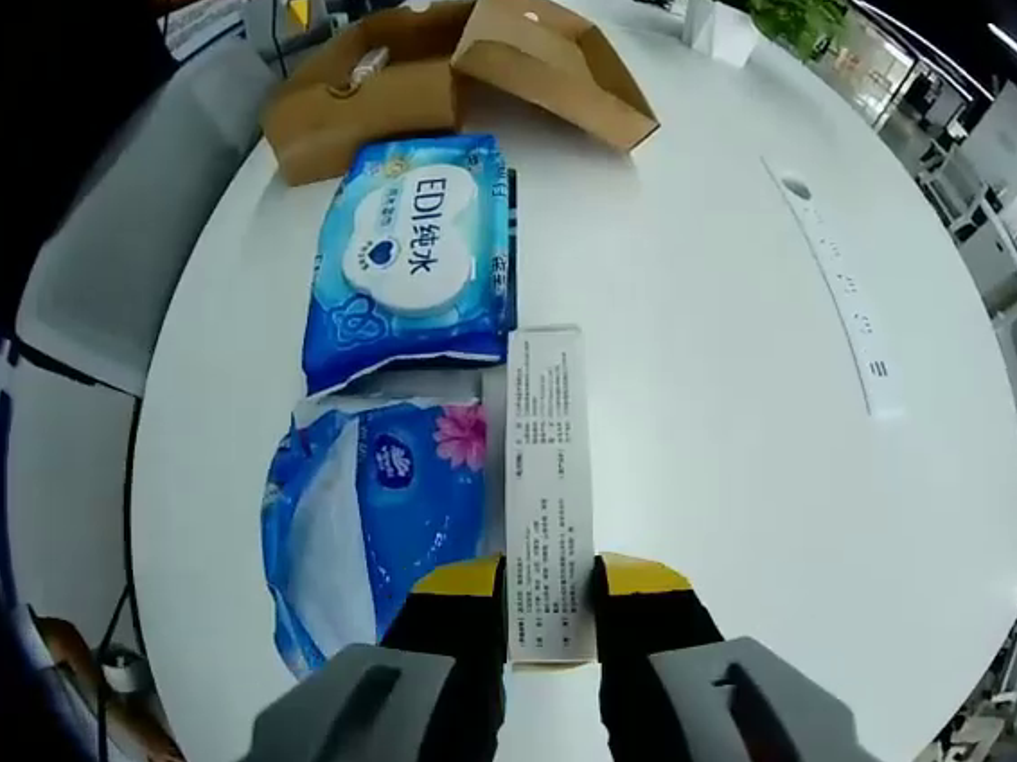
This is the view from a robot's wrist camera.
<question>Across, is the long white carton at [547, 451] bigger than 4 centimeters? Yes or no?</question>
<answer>no</answer>
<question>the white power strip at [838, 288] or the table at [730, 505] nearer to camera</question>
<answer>the table</answer>
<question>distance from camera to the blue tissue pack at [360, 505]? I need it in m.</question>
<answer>about 0.116 meters</answer>
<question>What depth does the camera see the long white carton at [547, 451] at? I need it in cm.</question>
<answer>about 13.1 centimeters</answer>
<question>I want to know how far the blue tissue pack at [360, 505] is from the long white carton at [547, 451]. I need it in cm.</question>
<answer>about 7.0 centimeters</answer>
